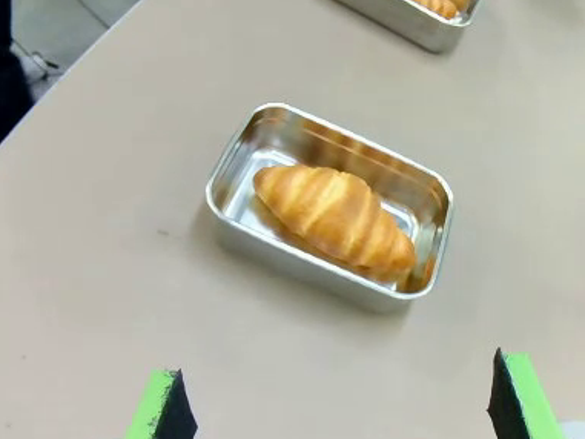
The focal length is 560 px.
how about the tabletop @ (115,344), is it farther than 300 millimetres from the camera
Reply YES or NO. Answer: YES.
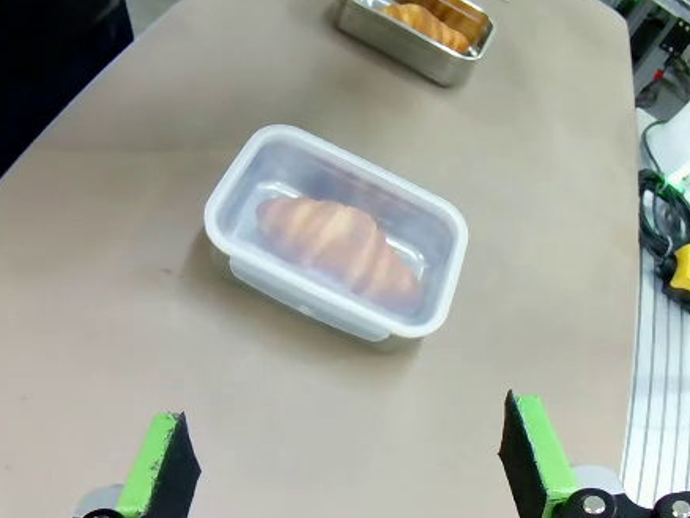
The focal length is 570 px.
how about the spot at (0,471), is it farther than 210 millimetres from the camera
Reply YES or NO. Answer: YES.
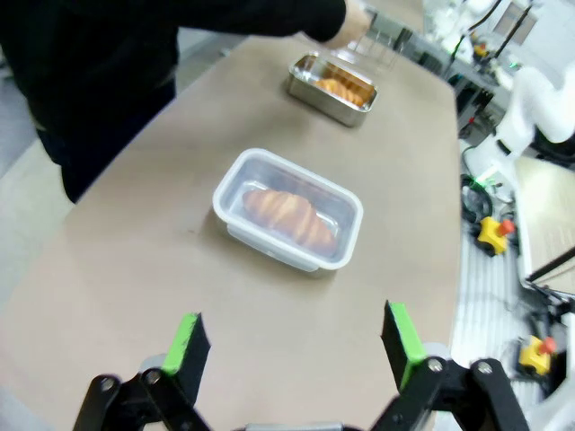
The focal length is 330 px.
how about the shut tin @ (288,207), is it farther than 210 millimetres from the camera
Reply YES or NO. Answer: YES.
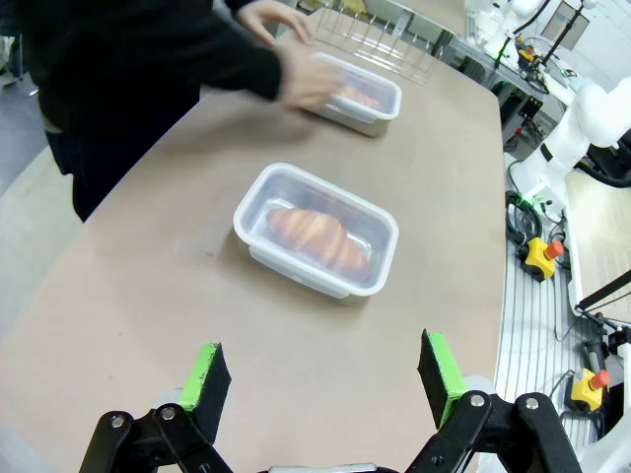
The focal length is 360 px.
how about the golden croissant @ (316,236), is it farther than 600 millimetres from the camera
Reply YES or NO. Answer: NO.
